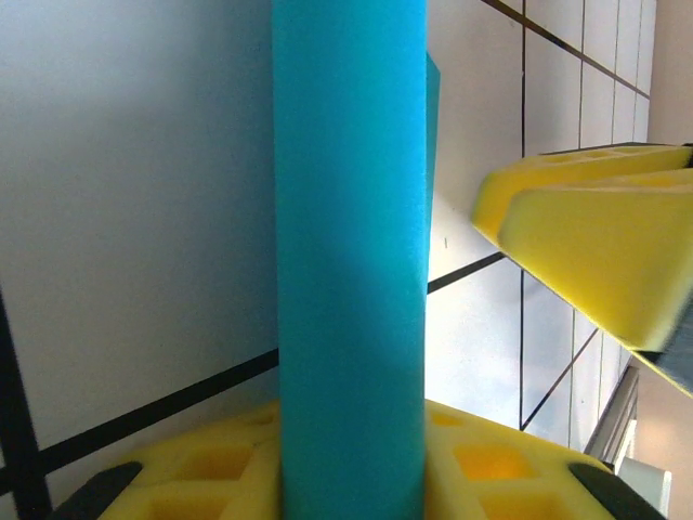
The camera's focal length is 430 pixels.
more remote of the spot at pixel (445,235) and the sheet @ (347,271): The spot at pixel (445,235).
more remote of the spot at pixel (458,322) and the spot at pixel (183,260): The spot at pixel (458,322).
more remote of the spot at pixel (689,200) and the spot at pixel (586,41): The spot at pixel (586,41).
